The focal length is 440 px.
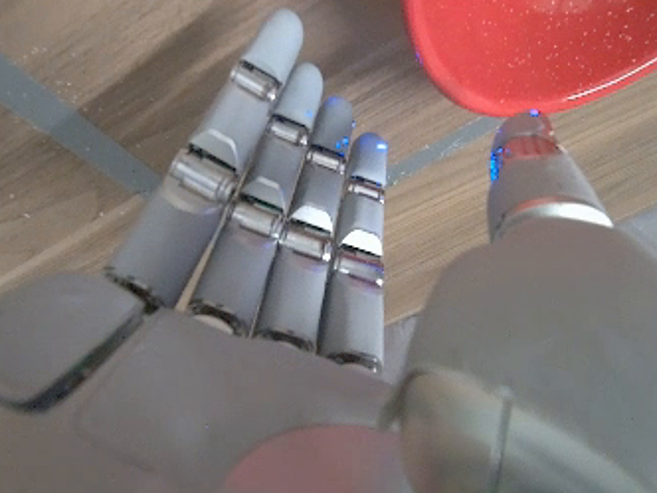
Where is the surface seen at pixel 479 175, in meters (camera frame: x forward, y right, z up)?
(0.318, 0.108, 0.047)

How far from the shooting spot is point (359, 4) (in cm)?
18.5

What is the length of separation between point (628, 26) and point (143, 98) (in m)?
0.208

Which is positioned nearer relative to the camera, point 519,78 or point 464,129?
point 519,78

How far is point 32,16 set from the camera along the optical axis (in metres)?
0.151

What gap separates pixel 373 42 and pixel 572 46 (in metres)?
0.085

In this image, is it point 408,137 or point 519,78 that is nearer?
point 519,78

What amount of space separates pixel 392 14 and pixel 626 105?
0.204 meters

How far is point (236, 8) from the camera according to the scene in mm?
170

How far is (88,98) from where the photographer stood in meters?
0.181

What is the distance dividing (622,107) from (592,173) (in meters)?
0.068

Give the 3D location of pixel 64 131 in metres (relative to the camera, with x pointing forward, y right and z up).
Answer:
(0.190, -0.118, 0.047)

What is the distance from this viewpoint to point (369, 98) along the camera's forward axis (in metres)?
0.228

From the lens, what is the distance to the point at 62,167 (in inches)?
8.07

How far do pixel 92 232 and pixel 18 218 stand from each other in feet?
0.117

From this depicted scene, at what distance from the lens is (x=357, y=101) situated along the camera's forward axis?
0.228 m

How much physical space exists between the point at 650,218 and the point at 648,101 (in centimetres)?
19.9

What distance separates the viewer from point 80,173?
21.1 centimetres

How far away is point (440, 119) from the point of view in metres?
0.256

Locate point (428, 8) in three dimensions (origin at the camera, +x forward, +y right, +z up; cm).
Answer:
(13.9, 3.1, 7.0)
